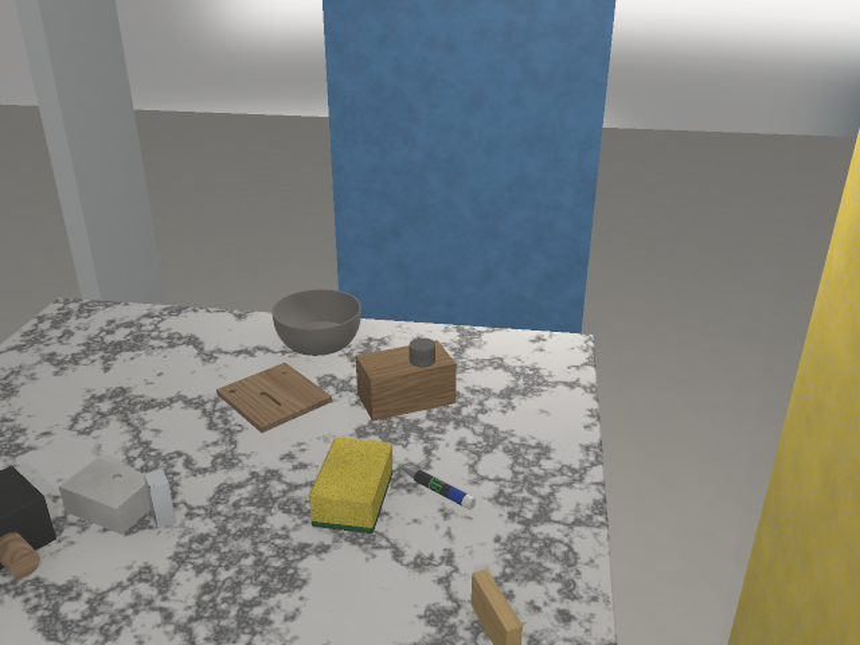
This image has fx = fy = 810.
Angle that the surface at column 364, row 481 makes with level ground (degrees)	0 deg
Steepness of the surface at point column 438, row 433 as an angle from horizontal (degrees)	0 deg
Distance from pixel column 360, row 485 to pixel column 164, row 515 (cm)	18.9 centimeters
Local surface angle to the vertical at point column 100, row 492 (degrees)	90 deg
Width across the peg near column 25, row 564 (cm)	2.6 centimeters
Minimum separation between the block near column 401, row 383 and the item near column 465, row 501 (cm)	9.5 centimeters
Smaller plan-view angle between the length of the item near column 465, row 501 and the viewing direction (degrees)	51 deg
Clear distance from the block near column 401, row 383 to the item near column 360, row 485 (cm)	8.7 centimeters
